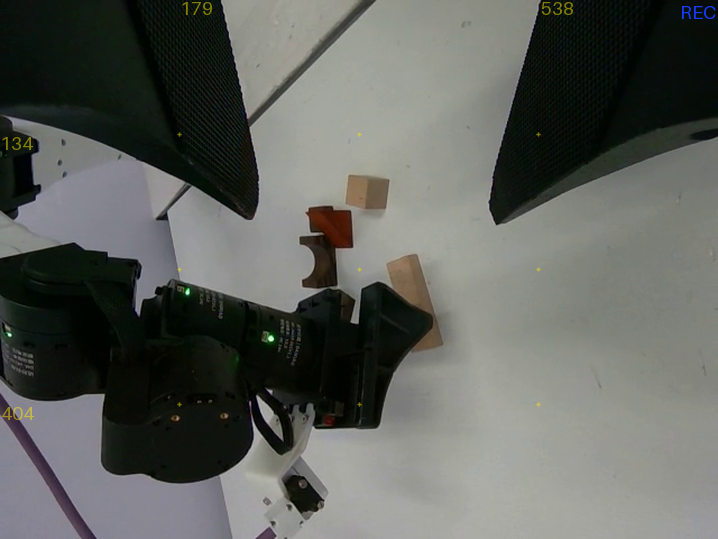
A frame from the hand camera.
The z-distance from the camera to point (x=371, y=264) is 468 mm.
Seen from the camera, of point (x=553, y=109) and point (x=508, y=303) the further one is point (x=508, y=303).
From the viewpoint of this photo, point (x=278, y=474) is 284 mm away.
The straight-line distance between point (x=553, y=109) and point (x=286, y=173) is 490 mm.
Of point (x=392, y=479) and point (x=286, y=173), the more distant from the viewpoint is point (x=286, y=173).
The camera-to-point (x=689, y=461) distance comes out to 276 mm.
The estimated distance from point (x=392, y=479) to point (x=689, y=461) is 287 mm.
